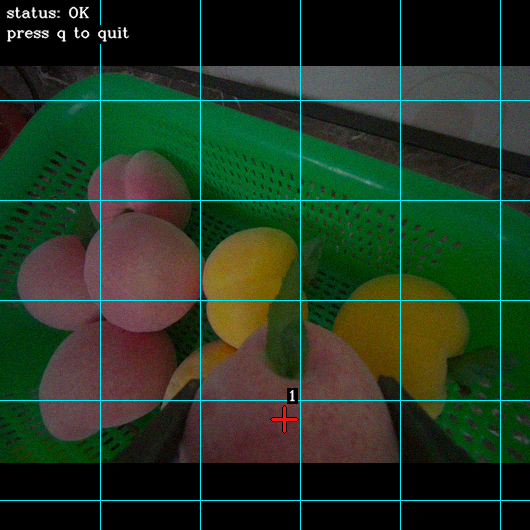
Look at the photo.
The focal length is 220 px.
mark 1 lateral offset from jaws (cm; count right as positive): -0.2
